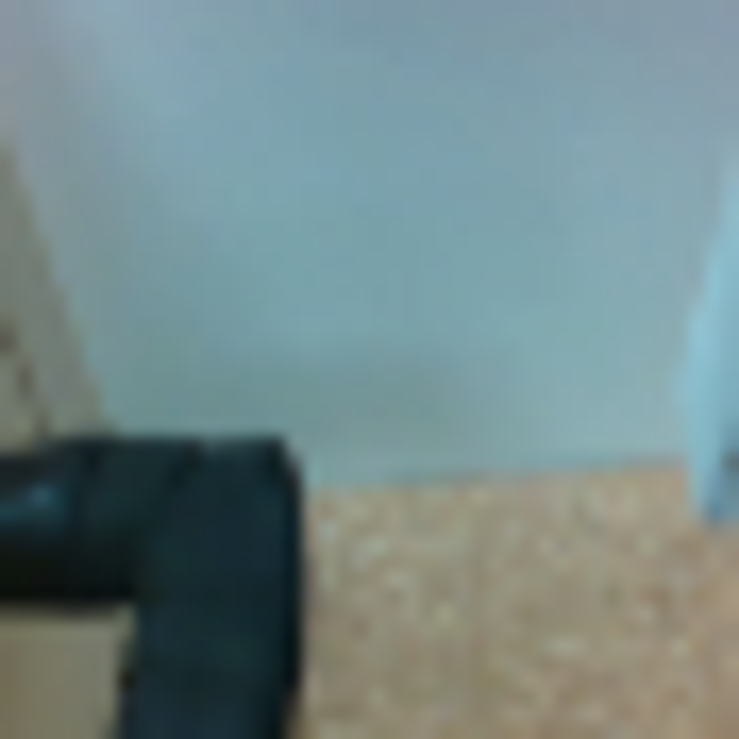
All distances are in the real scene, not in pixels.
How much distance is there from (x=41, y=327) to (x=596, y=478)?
0.18 m

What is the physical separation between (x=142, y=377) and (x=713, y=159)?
6.79 inches

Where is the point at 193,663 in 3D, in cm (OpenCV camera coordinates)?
(-2.7, 4.6, 27.2)

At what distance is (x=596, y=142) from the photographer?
18.12 inches

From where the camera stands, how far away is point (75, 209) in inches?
18.93

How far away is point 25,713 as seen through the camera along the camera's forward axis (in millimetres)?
379

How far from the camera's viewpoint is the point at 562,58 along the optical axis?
0.45 meters

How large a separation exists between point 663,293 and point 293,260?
0.334 ft

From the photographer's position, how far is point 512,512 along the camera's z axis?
1.689ft

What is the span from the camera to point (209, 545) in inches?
11.50

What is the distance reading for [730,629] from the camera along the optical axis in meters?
0.47

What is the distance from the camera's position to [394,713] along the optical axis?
465 millimetres

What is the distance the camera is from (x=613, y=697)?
457 millimetres

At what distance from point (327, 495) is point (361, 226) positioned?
0.309 ft

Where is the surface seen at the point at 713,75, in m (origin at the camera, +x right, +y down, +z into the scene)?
(0.086, -0.074, 0.447)

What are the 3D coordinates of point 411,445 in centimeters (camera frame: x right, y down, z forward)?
(1.2, 2.2, 52.1)

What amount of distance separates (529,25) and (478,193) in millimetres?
49

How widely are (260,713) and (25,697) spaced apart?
0.424ft
